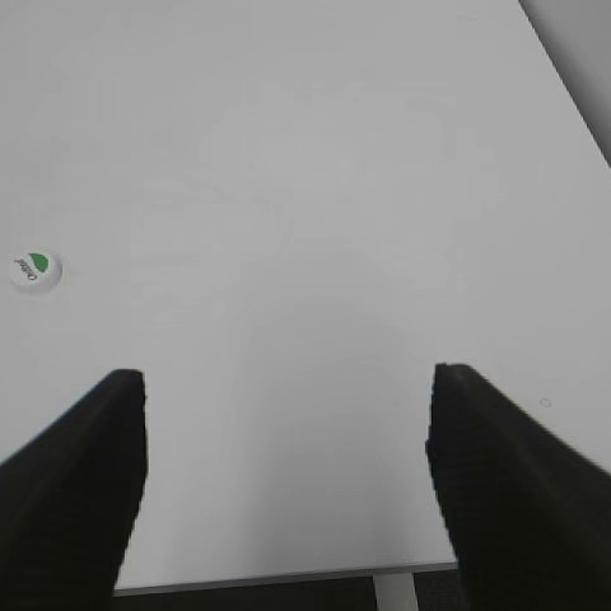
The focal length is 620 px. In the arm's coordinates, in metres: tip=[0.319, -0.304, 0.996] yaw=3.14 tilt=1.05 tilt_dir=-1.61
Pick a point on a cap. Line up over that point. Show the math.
Cap: at (37, 269)
Going straight down, the gripper lands at: (259, 605)
Error right in the image: about -0.146 m
Error up in the image: about 0.199 m
Image right, in the arm's axes = (cos(yaw), sin(yaw)) = (cos(3.14), sin(3.14)) = (-1.000, 0.002)
Image up, in the arm's axes = (-sin(yaw), cos(yaw)) = (-0.002, -1.000)
Move = error right * image right + error up * image up = -0.146 * (-1.000, 0.002) + 0.199 * (-0.002, -1.000) = (0.146, -0.199) m
New position = tip + move = (0.319, -0.304) + (0.146, -0.199) = (0.465, -0.503) m
Length of the move = sqrt(0.146^2 + (-0.199)^2) = 0.247 m
Already lined up (within 0.02 m)? 0.247 >= 0.02, so no
